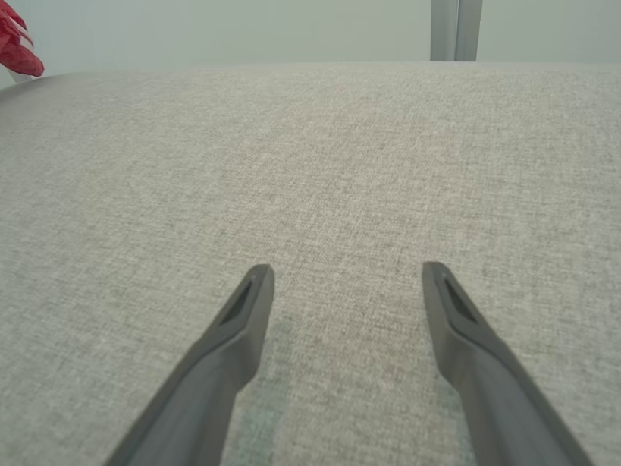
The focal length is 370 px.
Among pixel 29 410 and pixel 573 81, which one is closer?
pixel 29 410

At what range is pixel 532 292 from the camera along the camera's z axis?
4.25 inches

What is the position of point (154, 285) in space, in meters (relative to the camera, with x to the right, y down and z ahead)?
(-0.057, 0.019, 0.140)

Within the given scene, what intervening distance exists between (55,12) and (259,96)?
826mm

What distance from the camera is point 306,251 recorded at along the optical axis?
5.40 inches

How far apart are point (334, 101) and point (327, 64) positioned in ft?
0.303

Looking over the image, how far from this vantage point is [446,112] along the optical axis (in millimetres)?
199

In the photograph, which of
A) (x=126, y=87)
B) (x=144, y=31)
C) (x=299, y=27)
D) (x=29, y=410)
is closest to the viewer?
(x=29, y=410)

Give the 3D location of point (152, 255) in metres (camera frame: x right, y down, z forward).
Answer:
(-0.062, 0.009, 0.152)

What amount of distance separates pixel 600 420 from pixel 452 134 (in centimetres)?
13.5

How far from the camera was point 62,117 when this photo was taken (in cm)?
29.9

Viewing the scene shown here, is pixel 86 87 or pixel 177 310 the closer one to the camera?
pixel 177 310

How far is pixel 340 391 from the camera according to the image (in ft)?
0.323

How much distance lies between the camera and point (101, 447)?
102 millimetres

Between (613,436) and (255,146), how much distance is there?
0.601ft

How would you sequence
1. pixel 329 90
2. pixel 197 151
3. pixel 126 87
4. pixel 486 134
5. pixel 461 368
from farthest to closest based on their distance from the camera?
1. pixel 126 87
2. pixel 329 90
3. pixel 197 151
4. pixel 486 134
5. pixel 461 368

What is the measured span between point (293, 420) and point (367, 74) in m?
0.238

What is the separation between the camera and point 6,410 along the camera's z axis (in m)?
0.116

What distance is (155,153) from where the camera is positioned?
0.217 m

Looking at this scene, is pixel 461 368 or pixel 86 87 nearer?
pixel 461 368

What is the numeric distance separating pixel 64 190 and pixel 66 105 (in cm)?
16.3

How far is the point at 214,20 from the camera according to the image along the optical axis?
683 mm

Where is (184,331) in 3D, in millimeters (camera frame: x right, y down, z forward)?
(-40, 32, 122)
